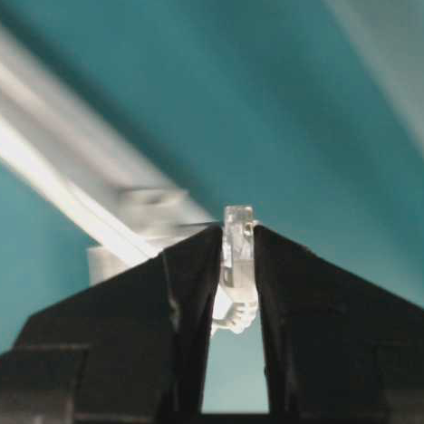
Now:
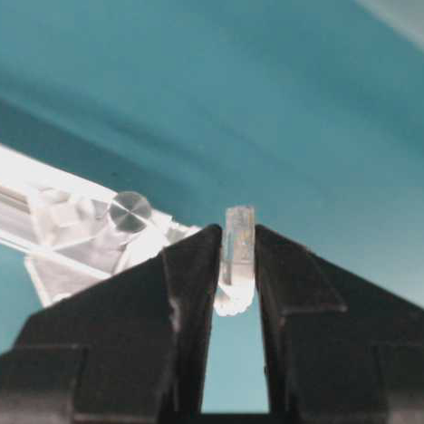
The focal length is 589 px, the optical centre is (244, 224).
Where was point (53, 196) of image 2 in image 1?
[147, 197]
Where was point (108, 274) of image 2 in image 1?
hidden
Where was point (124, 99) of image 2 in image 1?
[193, 127]
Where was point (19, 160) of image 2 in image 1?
[126, 160]
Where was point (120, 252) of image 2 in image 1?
hidden
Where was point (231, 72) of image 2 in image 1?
[275, 132]
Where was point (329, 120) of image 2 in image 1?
[333, 192]
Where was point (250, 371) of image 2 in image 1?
[231, 374]
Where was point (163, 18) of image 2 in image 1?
[237, 72]
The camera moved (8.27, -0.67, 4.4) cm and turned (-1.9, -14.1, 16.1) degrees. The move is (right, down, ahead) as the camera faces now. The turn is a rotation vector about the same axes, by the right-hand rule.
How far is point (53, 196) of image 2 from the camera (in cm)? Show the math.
Match in image 1: (147, 197)
Lens distortion: small
With the camera's turn undone = (147, 197) rotated by (1.9, 14.1, -16.1) degrees = (285, 185)
Shift in x = 285 - 53 = 232 px
Pixels from centre = 285 - 244 = 41 px
Depth = (focal length · move right - pixels from centre · move ahead) / shift = (589 · 8.27 - 41 · 4.4) / 232 = (4871.03 - 180.4) / 232 = 4690.63 / 232 = 20.2 cm
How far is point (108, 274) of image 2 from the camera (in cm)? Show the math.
Match in image 1: hidden, so can't triangulate
Estimated depth ≈ 20.7 cm
